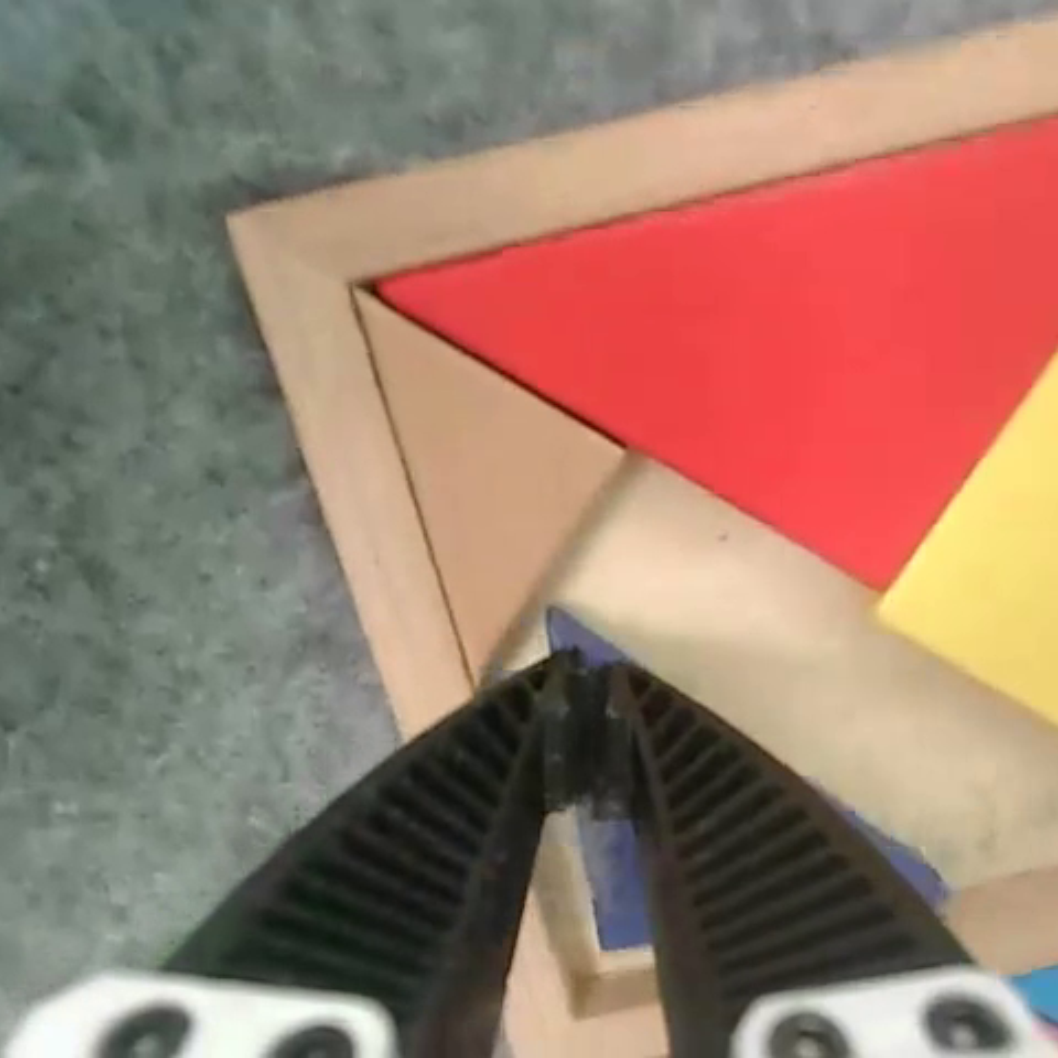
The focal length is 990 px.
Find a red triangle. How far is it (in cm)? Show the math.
Position in the image: (816, 342)
Endpoints: (807, 177), (901, 565)
Apparent span = √((901 − 807)² + (565 − 177)²) = 399 px
Actual span ≈ 4.7 cm
Distance = focal length × actual span ÷ apparent span = 990 × 4.7 ÷ 399 = 11.7 cm
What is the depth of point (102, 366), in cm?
11.7
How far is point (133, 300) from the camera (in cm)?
11.6
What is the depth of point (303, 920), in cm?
8.3
